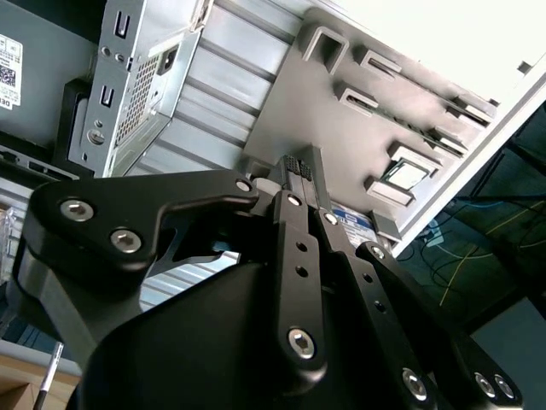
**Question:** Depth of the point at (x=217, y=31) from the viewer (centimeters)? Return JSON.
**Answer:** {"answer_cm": 31.5}

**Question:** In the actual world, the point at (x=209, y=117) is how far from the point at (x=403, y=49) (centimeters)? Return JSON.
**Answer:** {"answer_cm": 20.4}

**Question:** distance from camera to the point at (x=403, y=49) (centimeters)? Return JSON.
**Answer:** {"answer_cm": 31.8}

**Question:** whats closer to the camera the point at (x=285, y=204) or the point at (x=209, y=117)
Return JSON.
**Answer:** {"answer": "point at (x=285, y=204)"}

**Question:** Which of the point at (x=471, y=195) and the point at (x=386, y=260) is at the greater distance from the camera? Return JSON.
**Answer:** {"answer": "point at (x=471, y=195)"}

